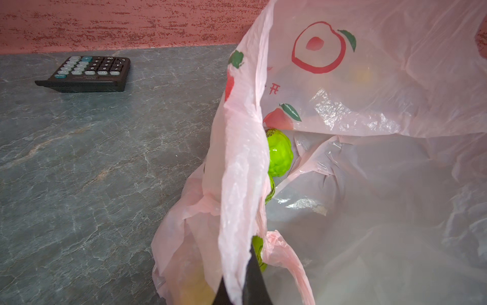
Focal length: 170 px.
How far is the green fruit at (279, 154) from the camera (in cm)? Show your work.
Actual size ≈ 6.7 cm
Edges: (278, 130), (281, 176)
Apparent size = √((281 - 278)² + (176 - 130)²) = 46 px
Distance from the camera = focal length · actual size / apparent size = 170 · 6.7 / 46 = 24.8 cm
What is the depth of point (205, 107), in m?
0.378
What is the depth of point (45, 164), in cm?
25.5
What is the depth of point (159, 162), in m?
0.287
